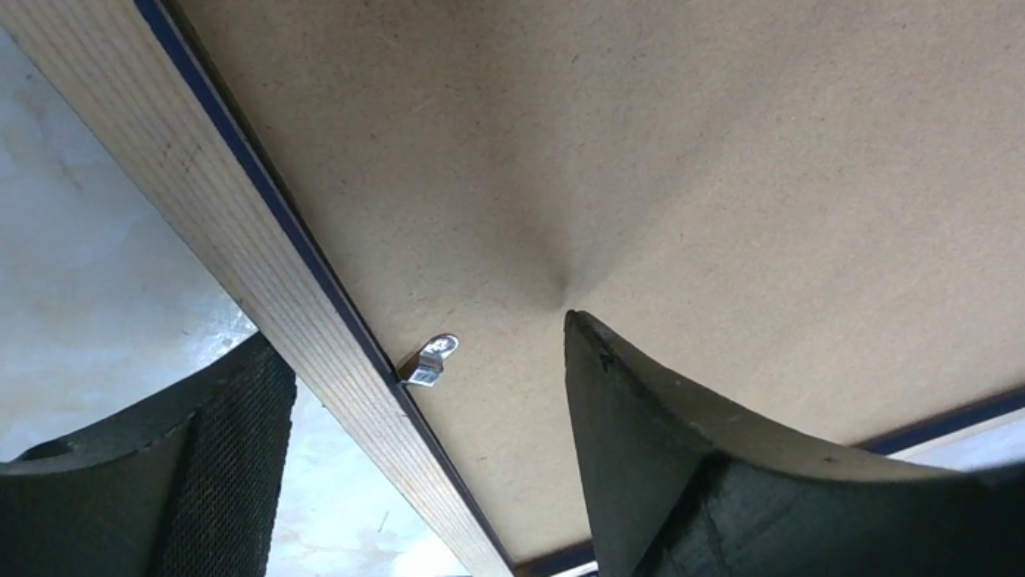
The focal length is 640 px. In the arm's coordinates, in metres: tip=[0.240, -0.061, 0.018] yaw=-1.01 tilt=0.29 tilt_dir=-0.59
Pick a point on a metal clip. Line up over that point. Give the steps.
Metal clip: at (424, 367)
Where the gripper would land: (430, 322)
Gap right in the picture ≈ -0.003 m
Gap up in the picture ≈ -0.014 m
Picture right, in the arm's axes = (cos(yaw), sin(yaw)) = (cos(-1.01), sin(-1.01)) = (0.532, -0.847)
Picture up, in the arm's axes = (-sin(yaw), cos(yaw)) = (0.847, 0.532)
Move = gap right × picture right + gap up × picture up = -0.003 × (0.532, -0.847) + (-0.014) × (0.847, 0.532) = (-0.013, -0.005) m
New position = tip + move = (0.240, -0.061) + (-0.013, -0.005) = (0.227, -0.066) m
Distance to move = √((-0.013)² + (-0.005)²) = 0.014 m
Lined up before moving (within 0.02 m)? 0.014 < 0.02, so yes
